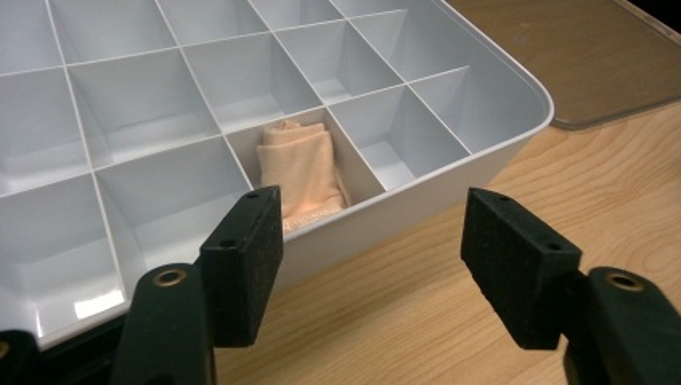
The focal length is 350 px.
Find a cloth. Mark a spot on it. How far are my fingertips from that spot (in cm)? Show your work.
Where the fingertips would meet: pixel (370, 216), depth: about 11.4 cm
Cloth: pixel (302, 164), depth: about 19.2 cm
Ahead = object depth - fingertip depth = 19.2 - 11.4 = 7.8 cm
Right of the fingertips: about -3.0 cm
Down from the fingertips: about -2.3 cm
Distance = sqrt(ahead^2 + right^2 + down^2) = sqrt(7.8^2 + (-3.0)^2 + (-2.3)^2) = 8.7 cm
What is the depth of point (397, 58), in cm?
31.5
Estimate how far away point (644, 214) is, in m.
0.276
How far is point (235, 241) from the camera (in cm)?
7.1
